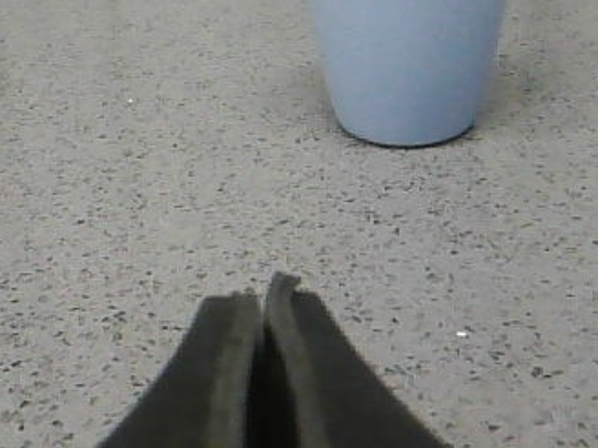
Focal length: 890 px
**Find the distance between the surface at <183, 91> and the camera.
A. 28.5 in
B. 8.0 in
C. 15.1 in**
C

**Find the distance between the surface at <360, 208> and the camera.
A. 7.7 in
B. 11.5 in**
B

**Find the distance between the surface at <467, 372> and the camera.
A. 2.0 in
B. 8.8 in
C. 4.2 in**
B

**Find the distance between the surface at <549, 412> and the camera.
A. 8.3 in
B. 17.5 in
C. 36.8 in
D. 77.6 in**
A

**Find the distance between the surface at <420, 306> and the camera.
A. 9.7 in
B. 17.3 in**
A

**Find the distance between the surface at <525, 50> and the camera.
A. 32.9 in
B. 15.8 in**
B

